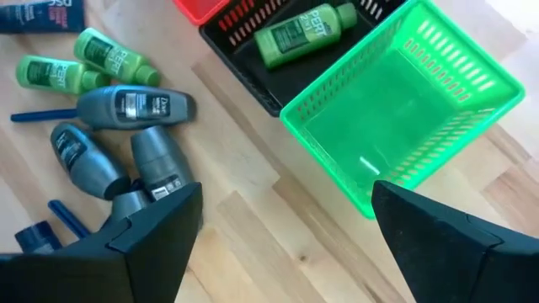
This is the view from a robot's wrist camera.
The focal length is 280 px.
If the green bottle near (98,50) marks the destination, how far should the green basket near (416,91) travel left/right, up/down and forward/back as the camera sees it?

322 mm to the left, 48 mm up, 23 mm forward

Where the green bottle near (98,50) currently is, that's where the black basket near (246,16) should go; what's the move in the camera's left/right, up/down and forward/back directions?

158 mm to the left, 26 mm down, 19 mm forward

Compared to the grey bottle near (96,171), does the black basket near (246,16) lie to the left or the right in this wrist-camera image?

right

Hey, can you tell me if the green bottle near (98,50) is narrower than 15 mm?

no

Direction in the image for moving the grey bottle near (96,171) to the green bottle near (98,50)? Answer up or down.

up

